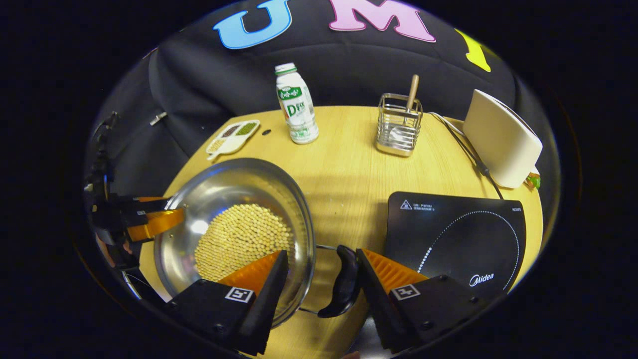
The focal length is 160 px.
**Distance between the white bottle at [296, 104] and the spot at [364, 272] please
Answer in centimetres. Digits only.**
30.2

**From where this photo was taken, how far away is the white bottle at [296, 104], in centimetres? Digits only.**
26.5

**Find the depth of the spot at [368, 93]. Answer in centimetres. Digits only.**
50.4

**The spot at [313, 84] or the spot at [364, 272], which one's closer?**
spot at [364, 272]

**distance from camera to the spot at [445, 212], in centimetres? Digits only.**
14.3

